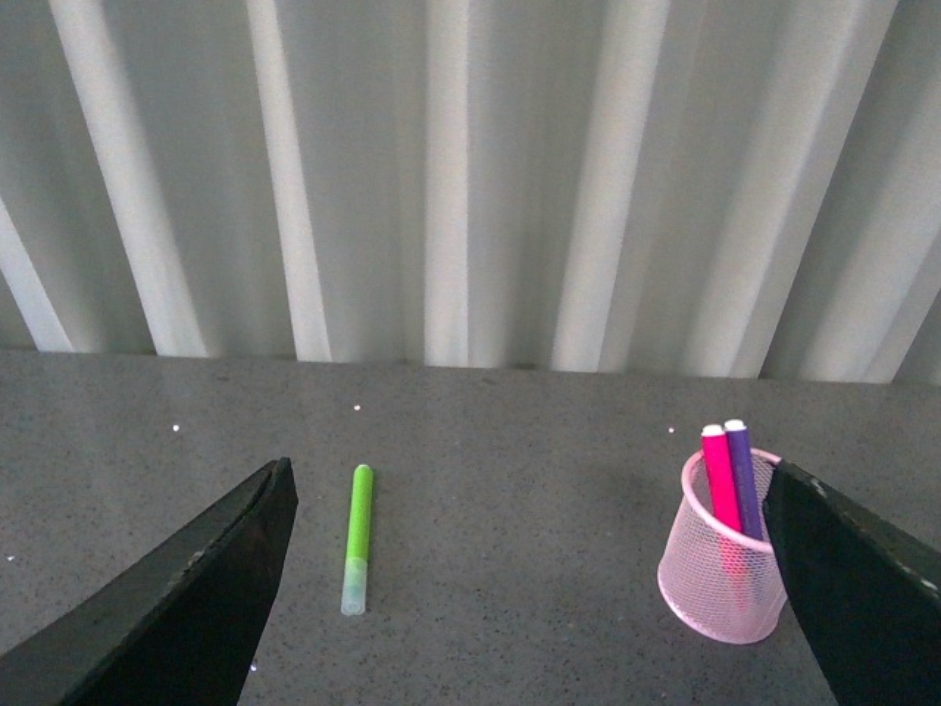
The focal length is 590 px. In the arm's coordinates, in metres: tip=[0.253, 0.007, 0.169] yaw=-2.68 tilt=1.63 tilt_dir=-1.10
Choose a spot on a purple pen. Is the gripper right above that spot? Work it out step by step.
Purple pen: pixel (737, 433)
Spot straight below the gripper: below the image
Offset right in the image ≈ 0.163 m
Offset up in the image ≈ 0.227 m
Image right, in the arm's axes = (cos(yaw), sin(yaw)) = (cos(-2.68), sin(-2.68)) = (-0.895, -0.445)
Image up, in the arm's axes = (-sin(yaw), cos(yaw)) = (0.445, -0.895)
Move = offset right · image right + offset up · image up = 0.163 · (-0.895, -0.445) + 0.227 · (0.445, -0.895) = (-0.045, -0.276) m
New position = tip + move = (0.253, 0.007) + (-0.045, -0.276) = (0.208, -0.269) m
Distance to move = √((-0.045)² + (-0.276)²) = 0.280 m
Lined up (within 0.02 m)? 0.280 ≥ 0.02, so no
